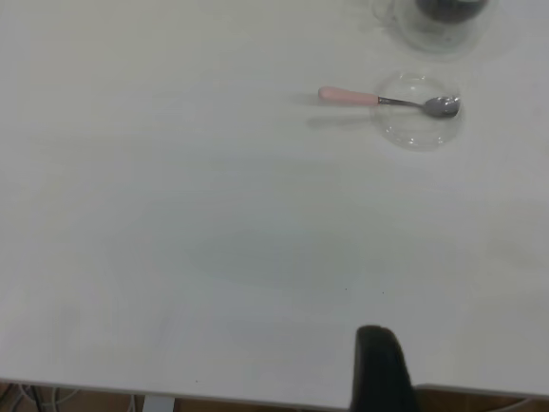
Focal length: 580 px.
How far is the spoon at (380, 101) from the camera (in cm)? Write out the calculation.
Physical size ≈ 13.7 cm
Opposite edges: (319, 96), (459, 108)
Apparent size = sqrt((459 - 319)^2 + (108 - 96)^2) = 141 px
Depth = focal length * physical size / apparent size = 580 * 13.7 / 141 = 56.4 cm
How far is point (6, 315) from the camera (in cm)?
47.1
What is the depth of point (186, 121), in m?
0.56
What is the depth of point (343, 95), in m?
0.57
